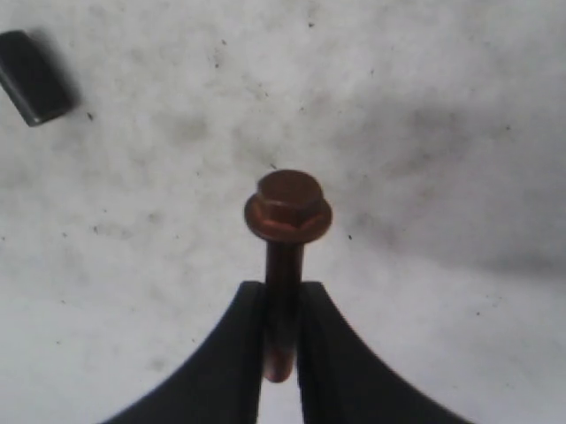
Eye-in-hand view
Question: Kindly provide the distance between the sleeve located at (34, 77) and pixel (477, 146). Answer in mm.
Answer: I get 160 millimeters.

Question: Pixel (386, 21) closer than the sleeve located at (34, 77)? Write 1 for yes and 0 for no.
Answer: 1

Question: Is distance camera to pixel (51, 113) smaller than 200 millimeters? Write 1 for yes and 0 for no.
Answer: 1

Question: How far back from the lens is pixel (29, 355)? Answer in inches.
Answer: Maybe 10.5 inches.

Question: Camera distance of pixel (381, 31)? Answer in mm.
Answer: That's 133 millimeters.

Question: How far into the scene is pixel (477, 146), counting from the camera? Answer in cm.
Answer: Somewhere near 13.9 centimeters.

